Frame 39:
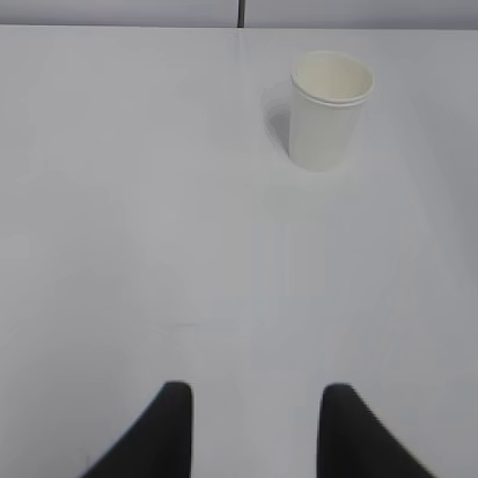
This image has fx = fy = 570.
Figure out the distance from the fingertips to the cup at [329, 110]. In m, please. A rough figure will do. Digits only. 0.38
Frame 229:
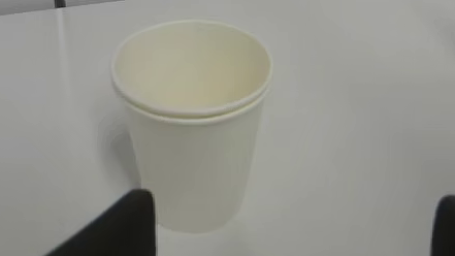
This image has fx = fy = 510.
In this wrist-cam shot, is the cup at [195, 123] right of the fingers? No.
